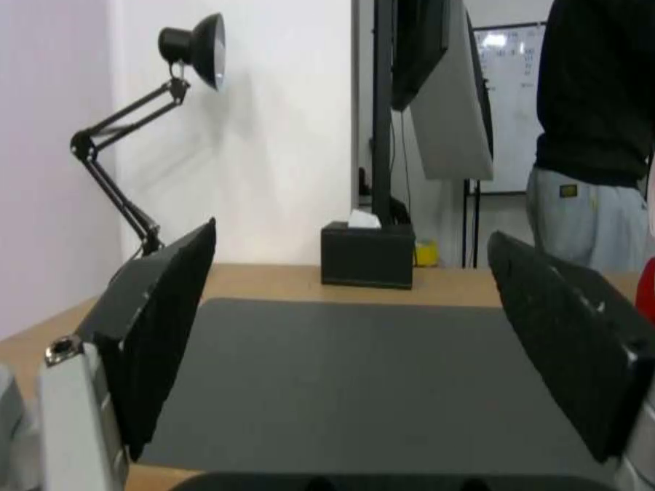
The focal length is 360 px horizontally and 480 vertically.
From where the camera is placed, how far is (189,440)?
35.6 centimetres

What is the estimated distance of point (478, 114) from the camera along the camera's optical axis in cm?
178.9

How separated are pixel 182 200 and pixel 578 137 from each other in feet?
4.257

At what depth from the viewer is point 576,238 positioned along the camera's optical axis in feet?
3.999

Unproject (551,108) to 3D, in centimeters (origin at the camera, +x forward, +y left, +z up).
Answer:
(128.0, -80.6, 37.2)

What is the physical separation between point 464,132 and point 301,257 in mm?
1296

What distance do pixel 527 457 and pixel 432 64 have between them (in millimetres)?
783

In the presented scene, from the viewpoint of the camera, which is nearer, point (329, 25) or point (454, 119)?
point (329, 25)

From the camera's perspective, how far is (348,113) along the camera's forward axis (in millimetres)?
917

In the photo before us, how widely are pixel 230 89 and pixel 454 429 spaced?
83.7cm

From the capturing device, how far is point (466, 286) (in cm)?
77.3

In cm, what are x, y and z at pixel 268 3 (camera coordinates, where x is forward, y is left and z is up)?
(91.3, 15.4, 47.2)

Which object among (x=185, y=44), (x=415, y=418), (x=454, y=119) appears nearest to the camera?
(x=415, y=418)

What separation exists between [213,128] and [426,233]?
2.430 metres

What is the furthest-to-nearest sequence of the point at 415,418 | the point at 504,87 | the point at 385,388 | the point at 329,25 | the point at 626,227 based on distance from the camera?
the point at 504,87 → the point at 626,227 → the point at 329,25 → the point at 385,388 → the point at 415,418

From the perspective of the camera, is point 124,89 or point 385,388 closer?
point 385,388

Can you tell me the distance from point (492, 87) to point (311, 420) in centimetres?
277.0

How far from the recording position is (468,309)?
654 mm

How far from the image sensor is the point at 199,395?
42.0 centimetres

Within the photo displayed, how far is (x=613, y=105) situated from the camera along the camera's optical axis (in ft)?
3.774

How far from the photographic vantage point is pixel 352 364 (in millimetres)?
480

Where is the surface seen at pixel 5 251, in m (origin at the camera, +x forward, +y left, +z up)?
(0.766, 0.709, -0.010)

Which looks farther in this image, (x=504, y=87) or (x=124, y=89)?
(x=504, y=87)
